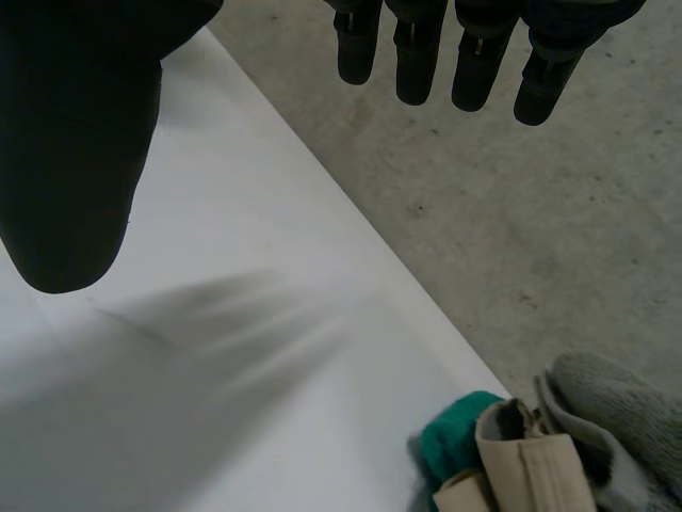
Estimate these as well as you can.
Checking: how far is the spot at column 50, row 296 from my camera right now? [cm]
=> 18.6cm
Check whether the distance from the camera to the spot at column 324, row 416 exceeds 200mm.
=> yes
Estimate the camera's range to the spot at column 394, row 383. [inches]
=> 14.5in
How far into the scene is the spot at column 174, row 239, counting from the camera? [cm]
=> 27.7cm
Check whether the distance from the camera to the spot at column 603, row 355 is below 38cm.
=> no
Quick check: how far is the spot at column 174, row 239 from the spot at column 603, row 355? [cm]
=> 58.5cm
